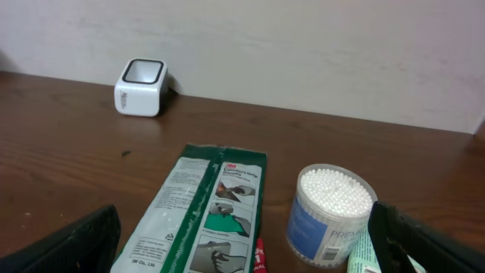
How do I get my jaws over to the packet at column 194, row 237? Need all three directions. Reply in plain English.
You'd move 4.9 cm to the left, 13.3 cm down and 11.7 cm forward.
